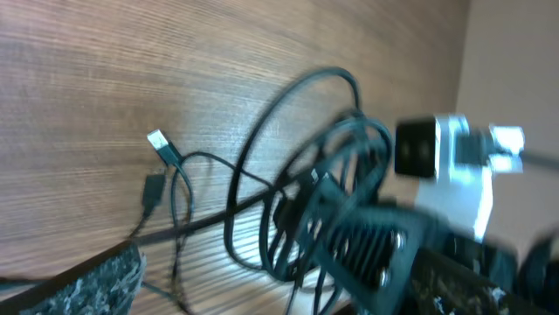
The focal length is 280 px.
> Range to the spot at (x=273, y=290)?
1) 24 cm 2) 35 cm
2
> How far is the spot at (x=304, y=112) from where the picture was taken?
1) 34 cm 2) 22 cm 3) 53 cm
1
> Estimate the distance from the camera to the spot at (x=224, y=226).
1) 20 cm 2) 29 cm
2
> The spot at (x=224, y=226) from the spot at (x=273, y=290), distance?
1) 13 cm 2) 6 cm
1
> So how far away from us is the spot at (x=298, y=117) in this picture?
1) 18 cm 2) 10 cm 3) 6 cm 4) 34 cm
4
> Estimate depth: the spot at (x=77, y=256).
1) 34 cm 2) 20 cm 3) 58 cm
2
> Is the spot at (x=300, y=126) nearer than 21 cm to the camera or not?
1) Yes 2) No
2
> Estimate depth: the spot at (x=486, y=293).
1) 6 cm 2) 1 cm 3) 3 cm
1
